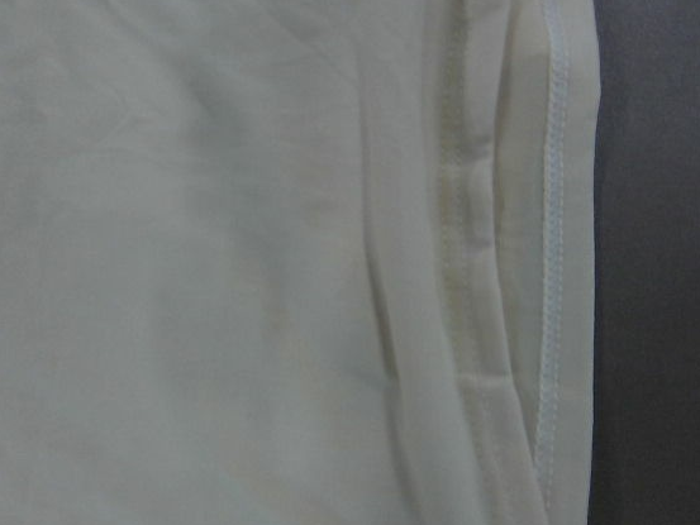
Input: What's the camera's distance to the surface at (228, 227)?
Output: 234mm.
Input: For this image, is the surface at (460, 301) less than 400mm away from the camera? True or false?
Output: True.
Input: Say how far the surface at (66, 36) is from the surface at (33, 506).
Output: 196mm.
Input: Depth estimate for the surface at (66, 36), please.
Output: 252mm.
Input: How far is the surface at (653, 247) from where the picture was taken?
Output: 211mm.
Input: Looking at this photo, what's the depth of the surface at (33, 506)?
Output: 239mm.
